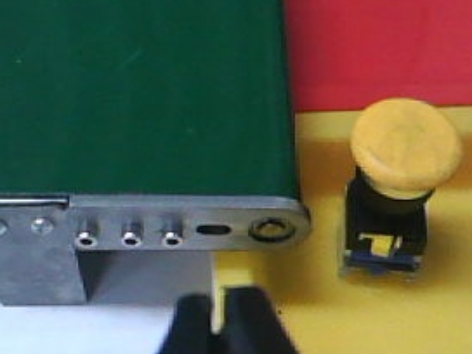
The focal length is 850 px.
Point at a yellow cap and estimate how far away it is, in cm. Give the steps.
Pixel: (406, 150)
Edges: (377, 103), (433, 186)
Apparent span = sqrt((433 - 377)^2 + (186 - 103)^2) = 100 px
True span: about 3.6 cm
Distance = focal length * true span / apparent span = 850 * 3.6 / 100 = 30.6 cm
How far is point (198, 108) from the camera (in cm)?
30.3
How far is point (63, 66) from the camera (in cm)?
31.4
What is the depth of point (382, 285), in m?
0.34
